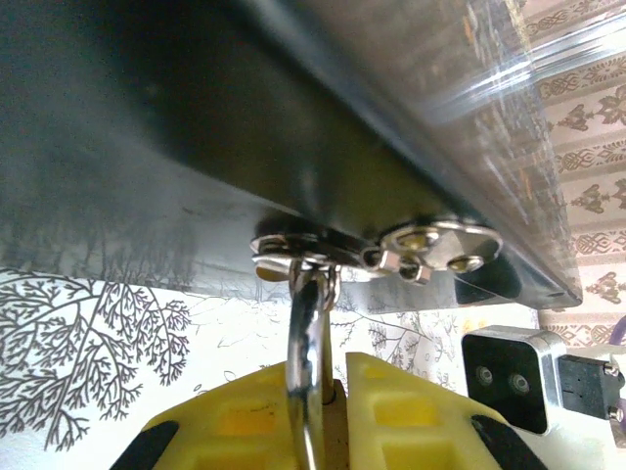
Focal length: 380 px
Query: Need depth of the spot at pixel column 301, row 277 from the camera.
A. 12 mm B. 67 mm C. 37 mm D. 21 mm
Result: B
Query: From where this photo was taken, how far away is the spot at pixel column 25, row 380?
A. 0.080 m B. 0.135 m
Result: A
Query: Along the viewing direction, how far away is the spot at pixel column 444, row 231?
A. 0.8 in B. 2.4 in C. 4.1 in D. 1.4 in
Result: B
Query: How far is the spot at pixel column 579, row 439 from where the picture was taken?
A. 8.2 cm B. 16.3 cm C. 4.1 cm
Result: B
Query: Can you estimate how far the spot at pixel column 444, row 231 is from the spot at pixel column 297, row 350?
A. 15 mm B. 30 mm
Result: B
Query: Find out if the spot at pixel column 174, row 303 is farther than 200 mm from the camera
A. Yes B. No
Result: B
